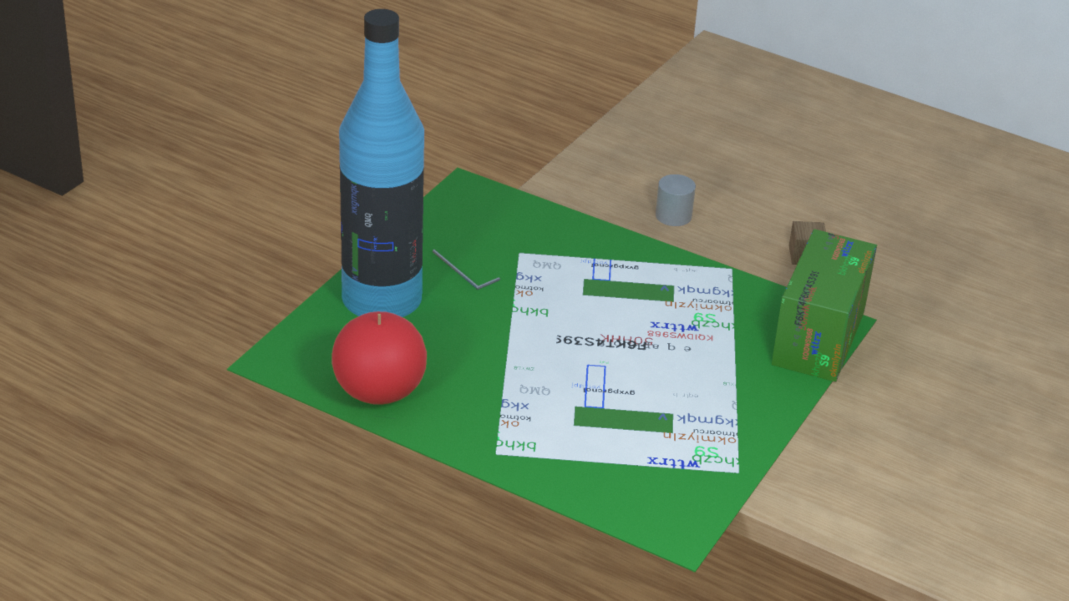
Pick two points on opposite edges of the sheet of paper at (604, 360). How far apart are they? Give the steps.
Actual size ~ 21.0 cm
Edge pixels: (508, 353), (735, 371)
Size in the image = sqrt((735 - 508)**2 + (371 - 353)**2) = 228 px
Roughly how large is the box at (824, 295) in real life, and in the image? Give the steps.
Actual size ~ 13.8 cm
Edge pixels: (804, 373), (841, 235)
Size in the image = sqrt((841 - 804)**2 + (373 - 235)**2) = 143 px
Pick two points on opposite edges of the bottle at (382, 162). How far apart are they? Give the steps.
Actual size ~ 7.4 cm
Edge pixels: (340, 162), (423, 162)
Size in the image = 423 - 340 = 83 px
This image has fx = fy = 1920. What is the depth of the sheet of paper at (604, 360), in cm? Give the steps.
Distance from the camera = focal length * actual size / size in the image = 1920 * 21.0 / 228 = 176.8 cm
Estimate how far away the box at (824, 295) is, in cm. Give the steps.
Distance from the camera = focal length * actual size / size in the image = 1920 * 13.8 / 143 = 185.3 cm
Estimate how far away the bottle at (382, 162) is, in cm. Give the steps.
Distance from the camera = focal length * actual size / size in the image = 1920 * 7.4 / 83 = 171.2 cm
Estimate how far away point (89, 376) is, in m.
2.718
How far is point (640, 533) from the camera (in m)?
1.587
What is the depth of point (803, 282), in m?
1.740
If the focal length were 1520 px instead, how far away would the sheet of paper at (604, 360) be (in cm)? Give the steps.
Distance from the camera = focal length * actual size / size in the image = 1520 * 21.0 / 228 = 140.0 cm
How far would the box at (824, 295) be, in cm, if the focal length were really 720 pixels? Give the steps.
Distance from the camera = focal length * actual size / size in the image = 720 * 13.8 / 143 = 69.5 cm
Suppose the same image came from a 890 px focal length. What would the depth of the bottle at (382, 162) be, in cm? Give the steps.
Distance from the camera = focal length * actual size / size in the image = 890 * 7.4 / 83 = 79.3 cm
